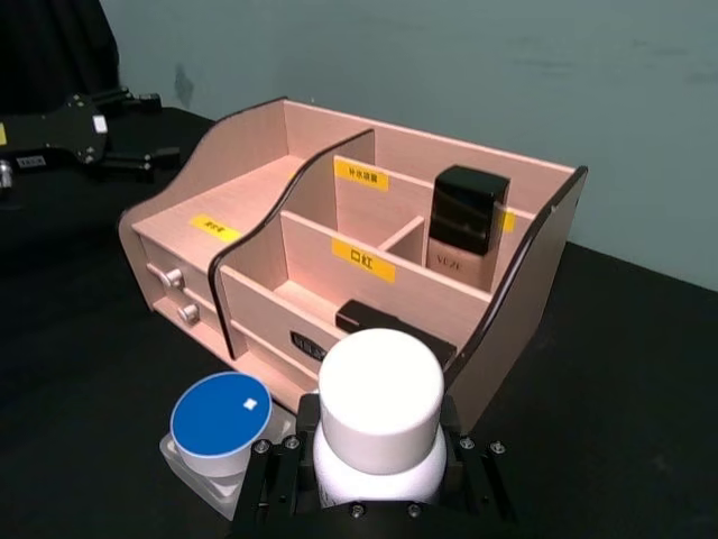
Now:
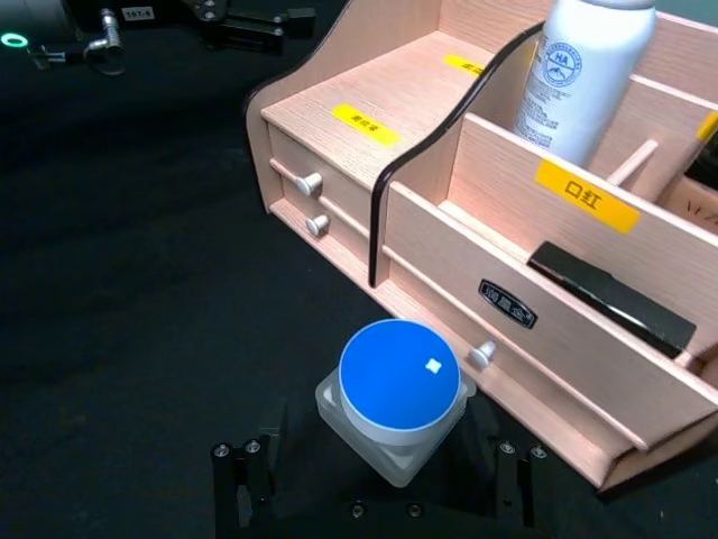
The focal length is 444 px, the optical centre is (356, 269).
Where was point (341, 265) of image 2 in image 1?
[210, 345]
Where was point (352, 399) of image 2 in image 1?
[179, 439]
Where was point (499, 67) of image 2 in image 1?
[303, 177]
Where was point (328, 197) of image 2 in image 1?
[190, 288]
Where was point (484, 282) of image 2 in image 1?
[292, 334]
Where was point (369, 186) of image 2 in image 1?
[206, 272]
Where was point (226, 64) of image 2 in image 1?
[132, 195]
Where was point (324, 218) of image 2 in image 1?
[193, 307]
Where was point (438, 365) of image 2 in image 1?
[253, 403]
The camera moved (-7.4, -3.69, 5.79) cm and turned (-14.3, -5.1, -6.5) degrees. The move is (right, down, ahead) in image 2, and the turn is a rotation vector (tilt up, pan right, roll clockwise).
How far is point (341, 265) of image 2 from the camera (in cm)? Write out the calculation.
Match in image 1: (210, 345)
Lens distortion: small
With the camera's turn undone = (210, 345) rotated by (14.3, 5.1, 6.5) degrees = (252, 219)
Shift in x = 252 - 341 = -89 px
Pixels from centre = 252 - 356 = -104 px
Depth = (focal length * move right - pixels from centre * move ahead) / shift = (444 * (-7.4) - (-104) * 5.79) / (-89) = (-3285.6 - (-602.16)) / (-89) = -2683.44 / (-89) = 30.2 cm
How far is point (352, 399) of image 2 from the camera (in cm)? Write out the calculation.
Match in image 1: (179, 439)
Lens distortion: small
With the camera's turn undone = (179, 439) rotated by (14.3, 5.1, 6.5) degrees = (221, 301)
Shift in x = 221 - 352 = -131 px
Pixels from centre = 221 - 356 = -135 px
Depth = (focal length * move right - pixels from centre * move ahead) / shift = (444 * (-7.4) - (-135) * 5.79) / (-131) = (-3285.6 - (-781.65)) / (-131) = -2503.95 / (-131) = 19.1 cm
